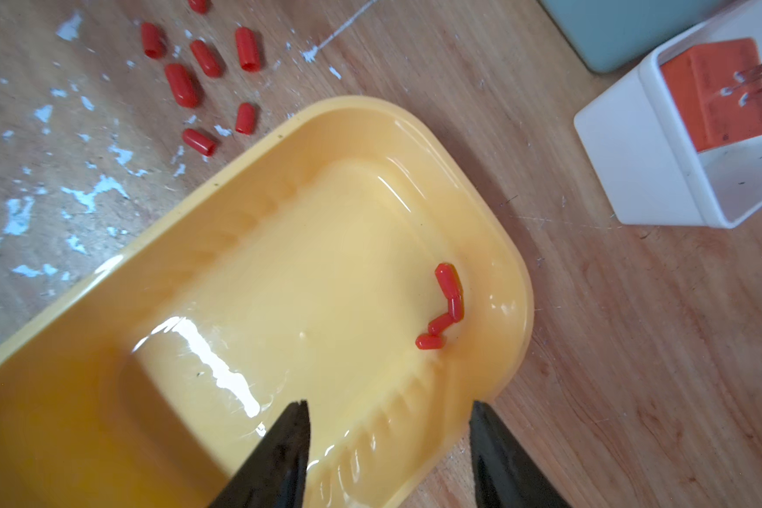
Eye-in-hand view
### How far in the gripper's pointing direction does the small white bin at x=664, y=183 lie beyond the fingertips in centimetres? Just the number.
13.4

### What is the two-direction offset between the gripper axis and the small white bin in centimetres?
17.8 right, 4.0 up

